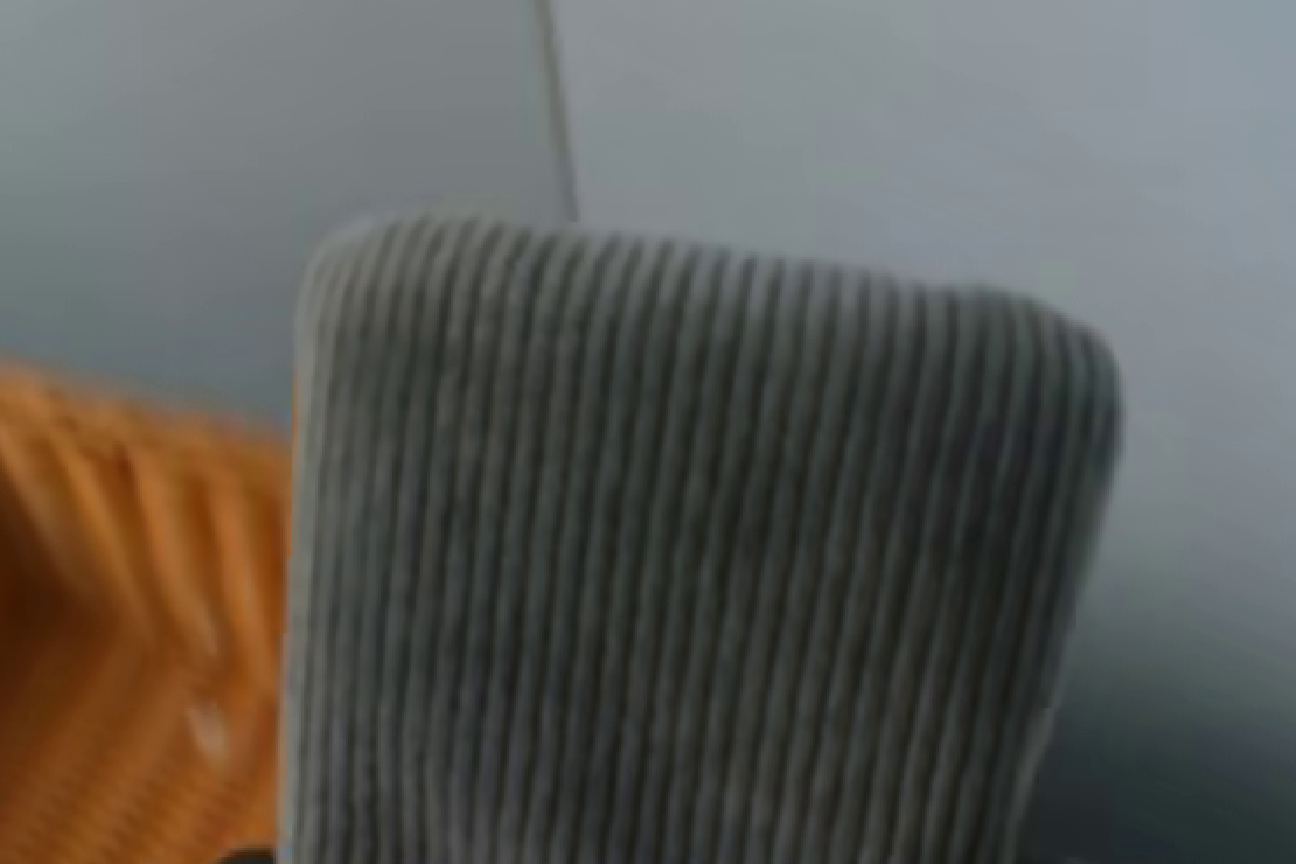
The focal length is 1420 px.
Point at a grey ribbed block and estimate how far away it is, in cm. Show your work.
Pixel: (699, 638)
Edges: (289, 642), (1056, 677)
Size in the image = √((1056 − 289)² + (677 − 642)²) = 768 px
Actual size ≈ 4.8 cm
Depth = focal length × actual size ÷ size in the image = 1420 × 4.8 ÷ 768 = 8.9 cm
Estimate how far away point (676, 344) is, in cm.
8.4
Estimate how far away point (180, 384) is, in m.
0.607
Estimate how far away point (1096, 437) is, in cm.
8.6
